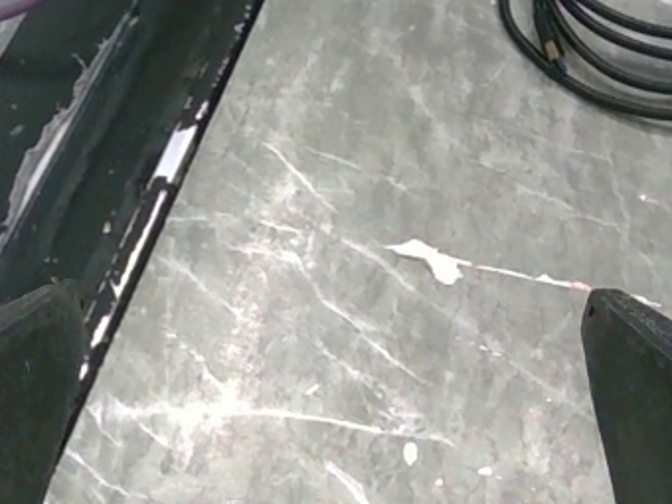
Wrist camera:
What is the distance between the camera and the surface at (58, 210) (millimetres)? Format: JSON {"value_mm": 400}
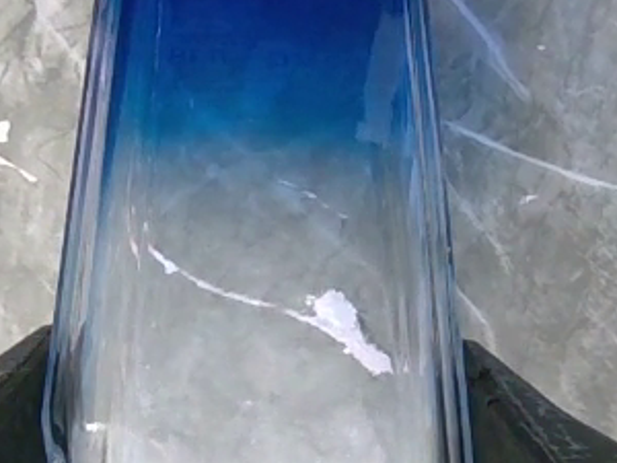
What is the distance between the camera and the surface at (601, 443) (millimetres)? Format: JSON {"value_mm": 96}
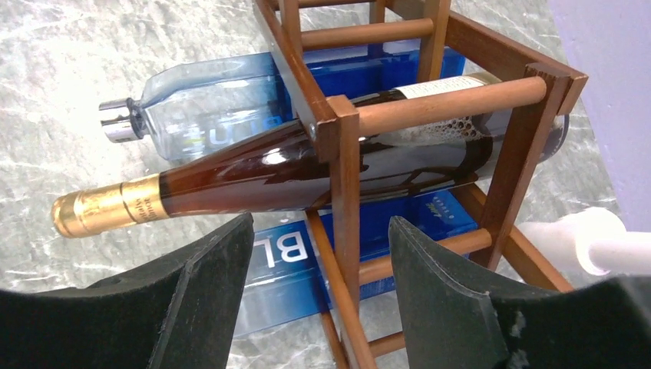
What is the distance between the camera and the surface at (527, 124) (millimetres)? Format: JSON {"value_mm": 171}
